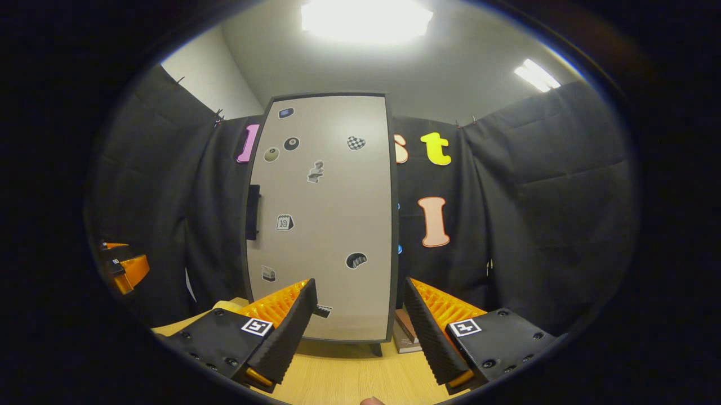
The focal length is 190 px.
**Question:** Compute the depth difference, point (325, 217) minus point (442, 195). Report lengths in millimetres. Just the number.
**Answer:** -763

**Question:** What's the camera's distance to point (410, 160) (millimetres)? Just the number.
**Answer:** 1204

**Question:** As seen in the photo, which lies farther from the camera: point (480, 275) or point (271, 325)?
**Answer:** point (480, 275)

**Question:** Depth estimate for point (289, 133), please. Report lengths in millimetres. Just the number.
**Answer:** 422

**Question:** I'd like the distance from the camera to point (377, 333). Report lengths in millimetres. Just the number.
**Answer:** 345

